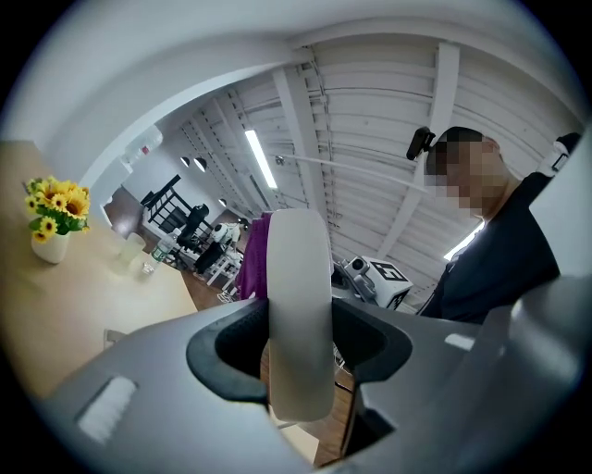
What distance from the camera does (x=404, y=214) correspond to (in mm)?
1650

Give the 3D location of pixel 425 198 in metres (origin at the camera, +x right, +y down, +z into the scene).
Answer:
(1.680, -0.456, 1.436)

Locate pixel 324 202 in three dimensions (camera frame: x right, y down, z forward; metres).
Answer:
(0.573, -0.662, 2.924)

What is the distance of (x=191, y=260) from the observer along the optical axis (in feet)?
8.74

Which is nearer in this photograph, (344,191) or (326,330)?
(326,330)

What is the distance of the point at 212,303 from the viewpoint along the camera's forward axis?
211.1 cm

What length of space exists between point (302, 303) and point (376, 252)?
3.63 meters

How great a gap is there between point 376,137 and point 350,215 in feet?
5.40

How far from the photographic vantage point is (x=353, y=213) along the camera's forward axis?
2.70m

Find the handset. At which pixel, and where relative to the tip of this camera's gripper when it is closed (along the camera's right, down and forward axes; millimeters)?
(298, 306), offset (-7, -6, -26)

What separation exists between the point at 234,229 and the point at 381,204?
9.350ft

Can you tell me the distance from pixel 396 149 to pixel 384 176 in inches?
17.19

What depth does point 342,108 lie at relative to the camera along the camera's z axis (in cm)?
133.2

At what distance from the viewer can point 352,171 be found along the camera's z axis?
2.00 m

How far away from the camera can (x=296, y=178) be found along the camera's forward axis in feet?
9.69

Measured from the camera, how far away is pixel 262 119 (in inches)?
85.26

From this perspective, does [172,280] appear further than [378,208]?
No

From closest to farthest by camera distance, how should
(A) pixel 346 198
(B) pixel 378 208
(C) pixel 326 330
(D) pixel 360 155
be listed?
(C) pixel 326 330 → (D) pixel 360 155 → (B) pixel 378 208 → (A) pixel 346 198

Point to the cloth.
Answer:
(252, 264)
